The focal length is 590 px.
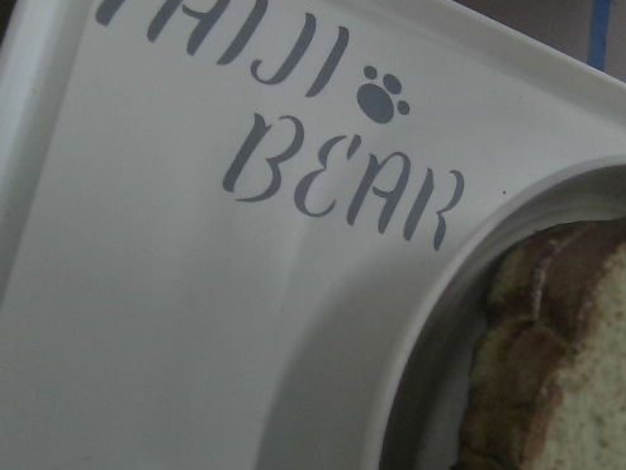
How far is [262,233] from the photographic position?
17.5 cm

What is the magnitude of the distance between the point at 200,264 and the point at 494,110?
0.126m

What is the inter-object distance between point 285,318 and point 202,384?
30mm

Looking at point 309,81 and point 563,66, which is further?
point 563,66

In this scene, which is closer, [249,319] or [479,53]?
[249,319]

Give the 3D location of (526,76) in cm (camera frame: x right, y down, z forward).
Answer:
(8.4, -6.2, 22.8)

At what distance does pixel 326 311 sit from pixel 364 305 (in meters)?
0.013

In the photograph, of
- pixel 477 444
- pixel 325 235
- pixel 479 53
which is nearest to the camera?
pixel 477 444

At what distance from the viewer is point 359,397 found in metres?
0.179

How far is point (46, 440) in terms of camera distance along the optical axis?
144 millimetres

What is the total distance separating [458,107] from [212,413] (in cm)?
13.4

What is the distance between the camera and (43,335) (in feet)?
0.483

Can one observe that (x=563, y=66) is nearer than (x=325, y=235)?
No

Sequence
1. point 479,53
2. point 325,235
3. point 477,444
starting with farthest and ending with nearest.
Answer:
point 479,53, point 325,235, point 477,444

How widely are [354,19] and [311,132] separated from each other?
4.6 cm

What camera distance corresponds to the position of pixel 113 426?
0.150 metres

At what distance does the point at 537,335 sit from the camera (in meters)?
0.148

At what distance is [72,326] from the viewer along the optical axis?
0.493 ft

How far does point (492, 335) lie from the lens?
16.3cm

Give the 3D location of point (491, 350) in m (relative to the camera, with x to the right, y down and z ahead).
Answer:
(0.048, 0.031, 0.160)

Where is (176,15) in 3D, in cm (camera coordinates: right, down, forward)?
(-4.0, -6.5, 17.4)

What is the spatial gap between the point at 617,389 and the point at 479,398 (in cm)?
3.4

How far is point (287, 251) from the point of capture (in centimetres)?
17.7
